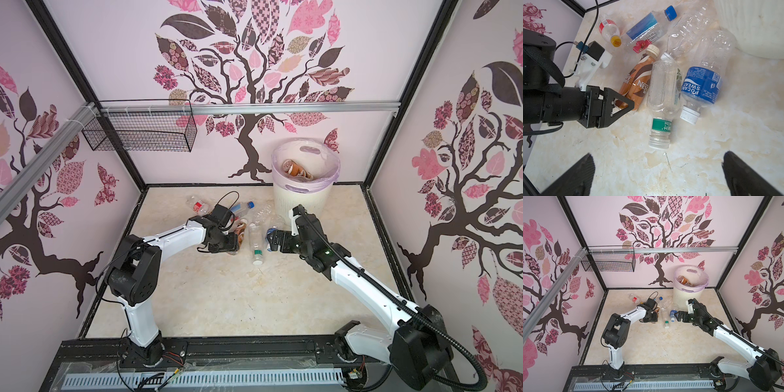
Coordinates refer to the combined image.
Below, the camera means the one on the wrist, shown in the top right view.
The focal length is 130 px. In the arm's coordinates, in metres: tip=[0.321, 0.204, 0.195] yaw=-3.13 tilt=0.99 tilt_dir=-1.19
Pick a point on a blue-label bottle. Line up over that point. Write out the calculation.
Blue-label bottle: at (701, 85)
Where the gripper would land: (709, 155)
Gap right in the picture ≈ 0.015 m, after correcting for the viewing angle (in raw pixels, the point is left of the landing spot)
Gap up in the picture ≈ 0.099 m
Picture right, in the arm's axes = (cos(yaw), sin(yaw)) = (cos(-3.13), sin(-3.13)) = (-1.000, -0.012)
Picture up, in the arm's axes = (-sin(yaw), cos(yaw)) = (0.012, -1.000)
Move = gap right × picture right + gap up × picture up = 0.015 × (-1.000, -0.012) + 0.099 × (0.012, -1.000) = (-0.014, -0.099) m
Goal = tip + move = (0.321, 0.204) + (-0.014, -0.099) = (0.307, 0.105) m
Distance to move = √((-0.014)² + (-0.099)²) = 0.100 m
Lined up before moving (within 0.02 m)? 0.100 ≥ 0.02, so no
